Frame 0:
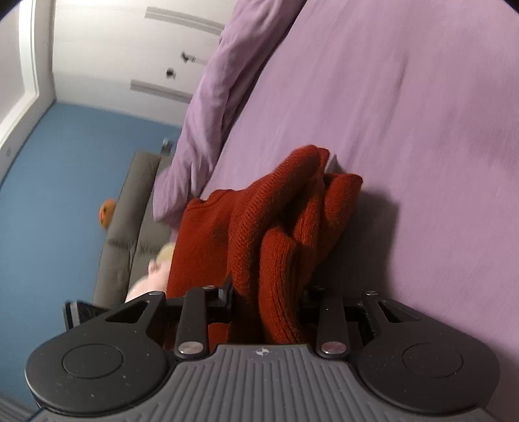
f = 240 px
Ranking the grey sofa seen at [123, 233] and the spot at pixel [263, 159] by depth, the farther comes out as the grey sofa seen at [123, 233].
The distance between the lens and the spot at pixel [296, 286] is 0.094 m.
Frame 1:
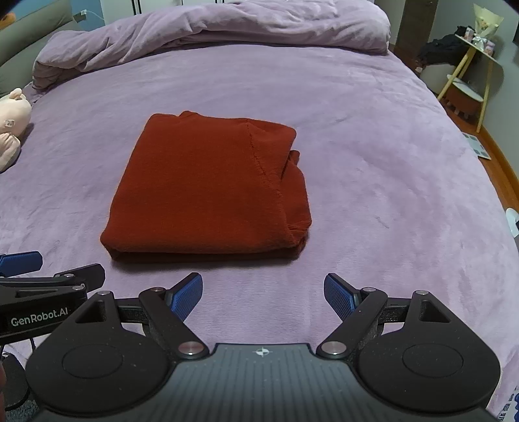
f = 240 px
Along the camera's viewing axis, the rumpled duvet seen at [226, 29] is 0.640 m out.
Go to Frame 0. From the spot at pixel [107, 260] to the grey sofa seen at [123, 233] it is 0.221 m.
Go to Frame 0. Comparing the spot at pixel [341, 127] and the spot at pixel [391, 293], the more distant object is the spot at pixel [341, 127].
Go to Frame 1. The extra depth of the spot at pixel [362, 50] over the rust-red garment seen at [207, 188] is 0.426 m.
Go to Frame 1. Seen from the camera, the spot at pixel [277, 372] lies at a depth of 0.046 m.
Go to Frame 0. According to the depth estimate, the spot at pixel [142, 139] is 2.127 m from the camera.
